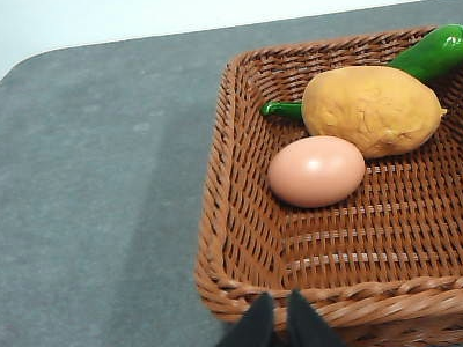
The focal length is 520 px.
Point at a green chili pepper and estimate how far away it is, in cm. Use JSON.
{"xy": [433, 52], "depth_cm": 38.1}
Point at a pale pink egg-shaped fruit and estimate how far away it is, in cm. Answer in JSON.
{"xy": [317, 169], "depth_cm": 30.7}
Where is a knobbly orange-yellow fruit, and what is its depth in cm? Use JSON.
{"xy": [373, 110], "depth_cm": 33.2}
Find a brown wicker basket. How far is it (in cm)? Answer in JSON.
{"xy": [250, 238], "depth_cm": 27.1}
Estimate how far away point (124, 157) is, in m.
0.431
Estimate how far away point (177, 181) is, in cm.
39.3
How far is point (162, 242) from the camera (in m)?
0.333
